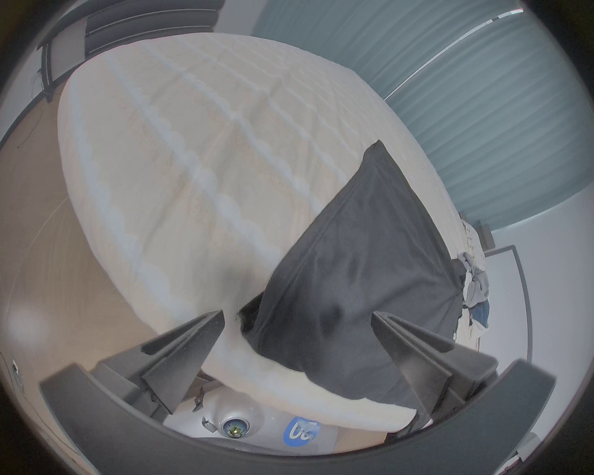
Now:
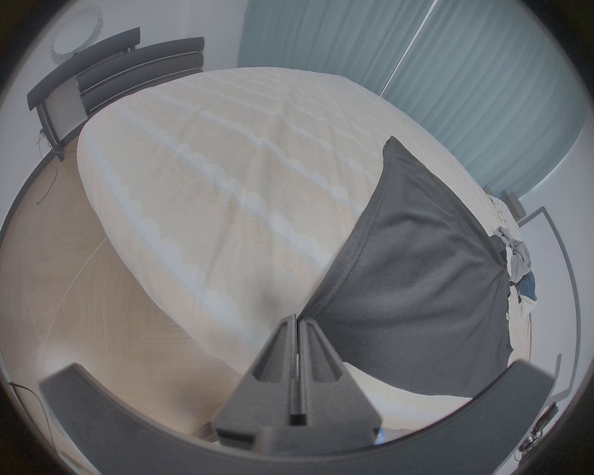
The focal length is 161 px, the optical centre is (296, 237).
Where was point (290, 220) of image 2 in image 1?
[238, 203]
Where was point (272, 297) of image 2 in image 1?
[202, 278]
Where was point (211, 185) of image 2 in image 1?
[168, 154]
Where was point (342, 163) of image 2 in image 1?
[315, 155]
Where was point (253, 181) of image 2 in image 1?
[211, 156]
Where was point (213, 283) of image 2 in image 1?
[149, 255]
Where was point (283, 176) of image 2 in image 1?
[245, 157]
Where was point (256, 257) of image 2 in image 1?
[194, 236]
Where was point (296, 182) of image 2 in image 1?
[258, 165]
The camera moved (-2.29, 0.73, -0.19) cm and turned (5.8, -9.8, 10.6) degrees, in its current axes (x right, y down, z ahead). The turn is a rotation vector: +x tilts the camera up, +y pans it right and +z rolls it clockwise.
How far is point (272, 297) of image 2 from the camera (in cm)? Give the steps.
Same point in image 1: (202, 278)
Lens distortion: too large to triangulate
Estimated depth ≈ 10.5 cm
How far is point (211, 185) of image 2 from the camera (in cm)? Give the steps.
Same point in image 1: (168, 154)
Lens distortion: too large to triangulate
Estimated depth ≈ 12.8 cm
